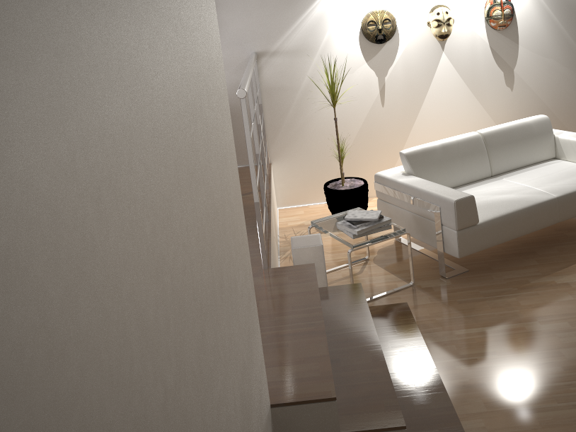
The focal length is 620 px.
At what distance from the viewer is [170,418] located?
85cm

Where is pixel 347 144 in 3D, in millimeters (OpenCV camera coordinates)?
(550, -661, 5760)

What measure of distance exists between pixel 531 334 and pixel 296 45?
10.2 feet

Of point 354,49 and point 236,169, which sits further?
point 354,49

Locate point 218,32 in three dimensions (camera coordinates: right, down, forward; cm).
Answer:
(-23, -61, 200)

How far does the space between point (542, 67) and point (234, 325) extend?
16.1 feet

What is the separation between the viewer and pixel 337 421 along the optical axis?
100 inches

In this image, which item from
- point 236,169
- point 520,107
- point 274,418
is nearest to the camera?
point 236,169

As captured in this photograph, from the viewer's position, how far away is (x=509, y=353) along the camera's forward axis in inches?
135

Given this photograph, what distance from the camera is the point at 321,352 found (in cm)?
280

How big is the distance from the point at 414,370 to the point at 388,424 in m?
0.60

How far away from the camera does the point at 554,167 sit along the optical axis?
4878 millimetres

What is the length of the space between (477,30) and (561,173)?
154 cm

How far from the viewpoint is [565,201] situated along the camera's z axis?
173 inches

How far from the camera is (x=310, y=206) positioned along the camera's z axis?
5.93 metres

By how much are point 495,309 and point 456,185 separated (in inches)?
45.9

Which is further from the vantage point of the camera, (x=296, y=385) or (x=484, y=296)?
(x=484, y=296)

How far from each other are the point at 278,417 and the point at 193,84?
160cm

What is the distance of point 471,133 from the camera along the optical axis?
15.8ft

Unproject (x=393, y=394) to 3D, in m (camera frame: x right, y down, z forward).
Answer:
(0.43, 0.71, 2.74)

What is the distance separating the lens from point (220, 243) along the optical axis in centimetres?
151

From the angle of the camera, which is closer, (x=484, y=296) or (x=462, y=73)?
(x=484, y=296)

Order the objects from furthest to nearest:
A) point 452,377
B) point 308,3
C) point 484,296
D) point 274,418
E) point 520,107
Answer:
1. point 520,107
2. point 308,3
3. point 484,296
4. point 452,377
5. point 274,418
